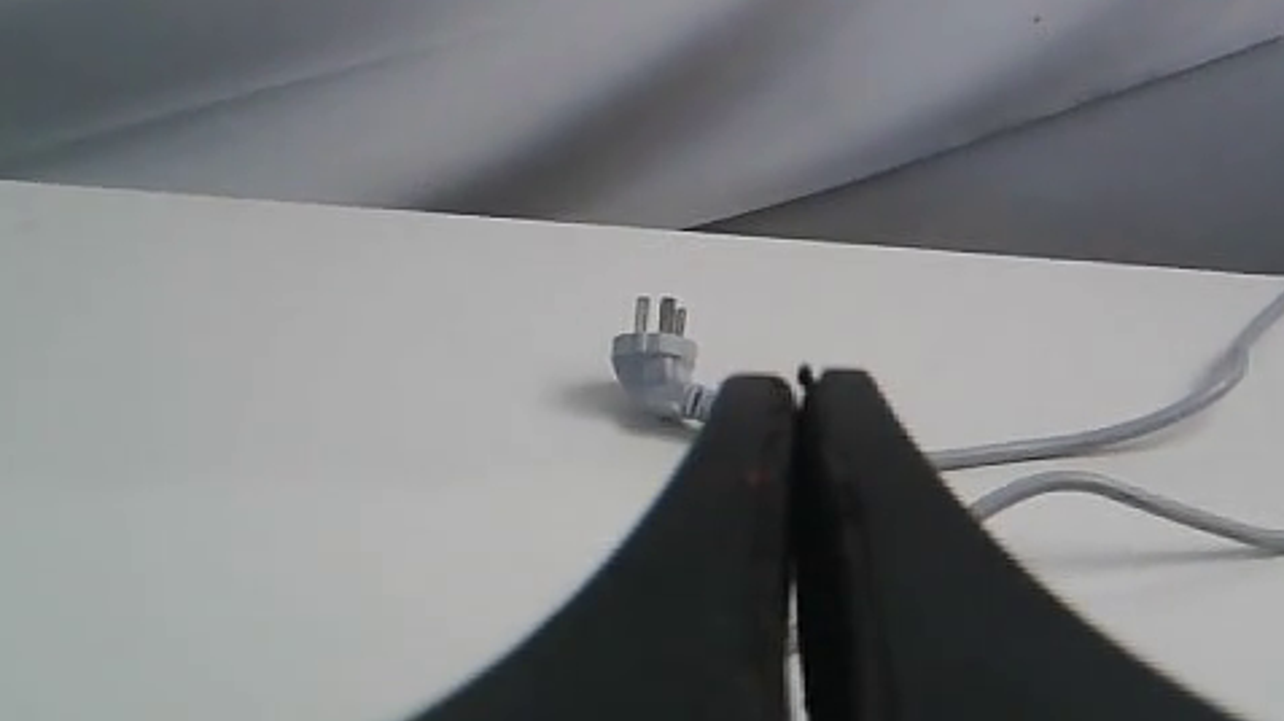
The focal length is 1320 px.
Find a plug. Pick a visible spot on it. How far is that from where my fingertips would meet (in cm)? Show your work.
Where the fingertips would meet: at (804, 522), depth ≈ 12.0 cm
Plug: at (650, 361), depth ≈ 53.1 cm
Forward = object depth - fingertip depth = 53.1 - 12.0 = 41.1 cm
Right of the fingertips ≈ -5.6 cm
Down from the fingertips ≈ 4.5 cm
Straight-line distance = √(forward² + right² + down²) = √(41.1² + (-5.6)² + 4.5²) = 41.7 cm
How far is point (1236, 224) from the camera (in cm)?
100.2
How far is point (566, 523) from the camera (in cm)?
47.3
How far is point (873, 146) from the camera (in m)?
0.95
